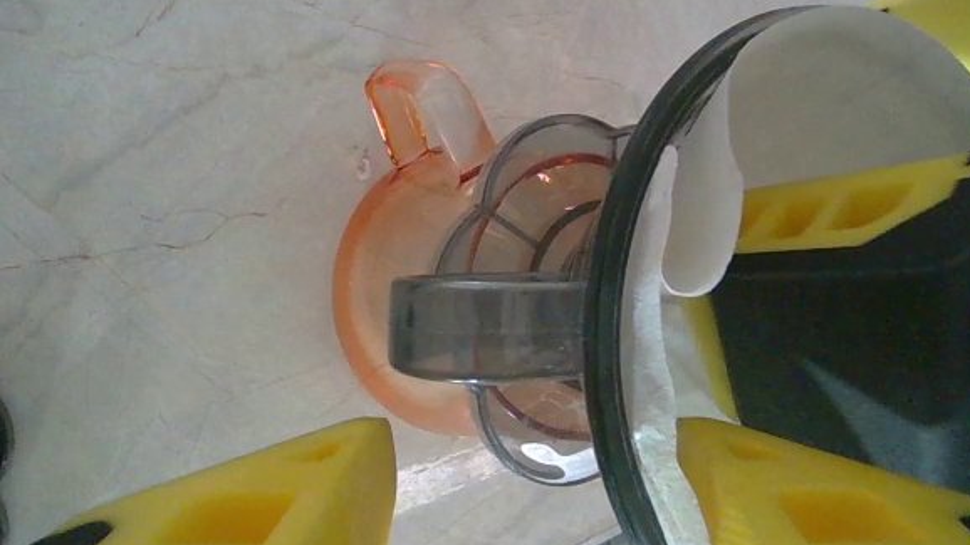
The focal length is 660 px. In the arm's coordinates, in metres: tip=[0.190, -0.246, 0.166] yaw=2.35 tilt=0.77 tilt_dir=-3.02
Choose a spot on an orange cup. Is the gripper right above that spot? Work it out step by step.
Orange cup: at (361, 302)
Where the gripper would land: (302, 362)
Offset right in the image ≈ 0.019 m
Offset up in the image ≈ 0.019 m
Image right, in the arm's axes = (cos(yaw), sin(yaw)) = (cos(2.35), sin(2.35)) = (-0.703, 0.711)
Image up, in the arm's axes = (-sin(yaw), cos(yaw)) = (-0.711, -0.703)
Move = offset right · image right + offset up · image up = 0.019 · (-0.703, 0.711) + 0.019 · (-0.711, -0.703) = (-0.027, 0.000) m
Target = tip + move = (0.190, -0.246) + (-0.027, 0.000) = (0.163, -0.246) m
Length of the move = √((-0.027)² + 0.000²) = 0.027 m
Lined up (within 0.02 m)? 0.027 ≥ 0.02, so no
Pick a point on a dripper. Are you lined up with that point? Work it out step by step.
Dripper: at (487, 327)
Where the gripper would land: (302, 362)
Offset right in the image ≈ 0.003 m
Offset up in the image ≈ 0.016 m
Image right, in the arm's axes = (cos(yaw), sin(yaw)) = (cos(2.35), sin(2.35)) = (-0.703, 0.711)
Image up, in the arm's axes = (-sin(yaw), cos(yaw)) = (-0.711, -0.703)
Move = offset right · image right + offset up · image up = 0.003 · (-0.703, 0.711) + 0.016 · (-0.711, -0.703) = (-0.013, -0.009) m
Target = tip + move = (0.190, -0.246) + (-0.013, -0.009) = (0.177, -0.255) m
Length of the move = √((-0.013)² + (-0.009)²) = 0.016 m
Lined up (within 0.02 m)? 0.016 < 0.02, so yes
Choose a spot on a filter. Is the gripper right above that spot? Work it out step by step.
Filter: at (839, 84)
Where the gripper would land: (302, 362)
Offset right in the image ≈ 0.054 m
Offset up in the image ≈ 0.058 m
Image right, in the arm's axes = (cos(yaw), sin(yaw)) = (cos(2.35), sin(2.35)) = (-0.703, 0.711)
Image up, in the arm's axes = (-sin(yaw), cos(yaw)) = (-0.711, -0.703)
Move = offset right · image right + offset up · image up = 0.054 · (-0.703, 0.711) + 0.058 · (-0.711, -0.703) = (-0.079, -0.002) m
Target = tip + move = (0.190, -0.246) + (-0.079, -0.002) = (0.111, -0.248) m
Length of the move = √((-0.079)² + (-0.002)²) = 0.079 m
Lined up (within 0.02 m)? 0.079 ≥ 0.02, so no
